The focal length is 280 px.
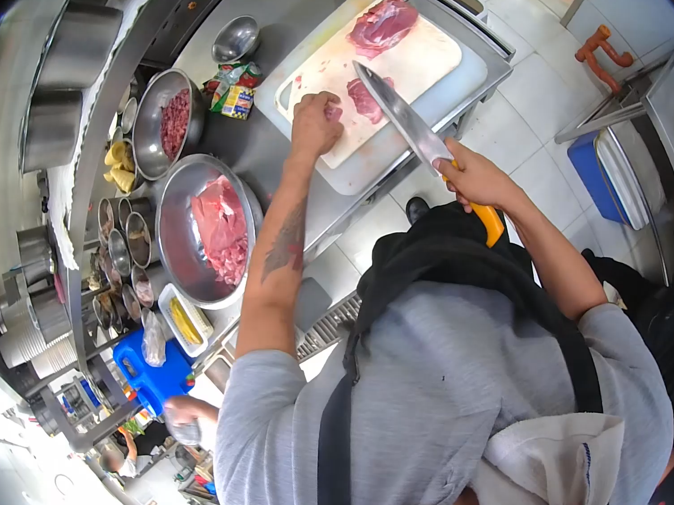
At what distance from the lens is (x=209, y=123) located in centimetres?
63.8

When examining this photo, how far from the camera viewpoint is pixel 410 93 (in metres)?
0.423

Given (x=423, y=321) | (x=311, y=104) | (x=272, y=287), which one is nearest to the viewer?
(x=423, y=321)

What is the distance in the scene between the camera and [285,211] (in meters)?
0.393

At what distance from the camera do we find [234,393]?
9.70 inches

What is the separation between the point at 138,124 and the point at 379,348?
0.921 m

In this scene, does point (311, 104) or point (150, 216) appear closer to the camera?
point (311, 104)

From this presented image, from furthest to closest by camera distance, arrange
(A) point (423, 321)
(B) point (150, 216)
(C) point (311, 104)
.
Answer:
1. (B) point (150, 216)
2. (C) point (311, 104)
3. (A) point (423, 321)

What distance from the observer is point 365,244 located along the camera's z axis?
1.431 metres

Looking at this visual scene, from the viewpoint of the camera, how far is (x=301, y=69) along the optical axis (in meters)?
0.487

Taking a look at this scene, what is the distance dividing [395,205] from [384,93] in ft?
3.197

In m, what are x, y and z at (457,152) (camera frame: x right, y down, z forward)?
(0.172, -0.146, 0.349)

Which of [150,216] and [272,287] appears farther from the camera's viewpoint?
[150,216]

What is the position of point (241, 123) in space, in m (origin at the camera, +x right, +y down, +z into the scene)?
(-0.238, -0.325, 0.604)

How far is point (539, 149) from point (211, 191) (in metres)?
1.479

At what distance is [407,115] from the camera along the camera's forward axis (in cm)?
38.5

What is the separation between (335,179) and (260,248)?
22.4 centimetres

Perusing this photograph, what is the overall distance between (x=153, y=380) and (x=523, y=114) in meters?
2.037

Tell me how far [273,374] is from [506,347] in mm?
237

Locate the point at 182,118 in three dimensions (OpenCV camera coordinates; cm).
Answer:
(-44.6, -39.2, 62.9)

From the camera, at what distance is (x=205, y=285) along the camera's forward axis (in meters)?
0.710

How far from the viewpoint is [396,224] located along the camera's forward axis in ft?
4.456

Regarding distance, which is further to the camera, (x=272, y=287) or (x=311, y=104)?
(x=311, y=104)
